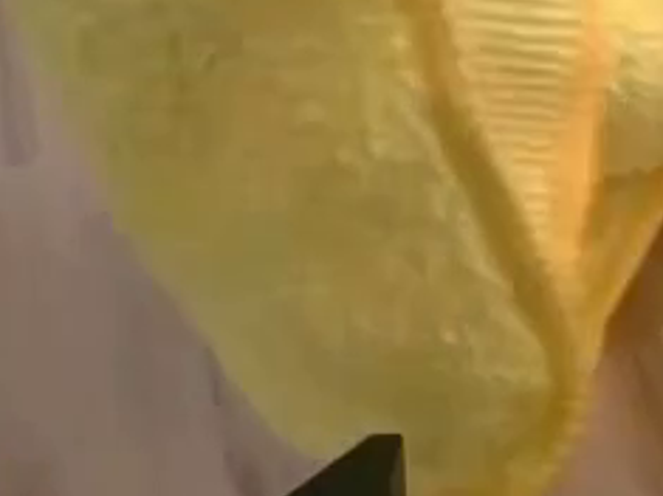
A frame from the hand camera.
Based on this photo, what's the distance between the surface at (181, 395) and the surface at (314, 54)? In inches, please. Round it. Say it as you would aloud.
three inches

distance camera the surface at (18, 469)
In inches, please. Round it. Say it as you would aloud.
seven inches

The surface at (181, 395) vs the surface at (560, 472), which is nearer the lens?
the surface at (560, 472)

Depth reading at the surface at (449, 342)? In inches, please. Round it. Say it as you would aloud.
five inches

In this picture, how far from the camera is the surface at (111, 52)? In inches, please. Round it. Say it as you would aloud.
five inches

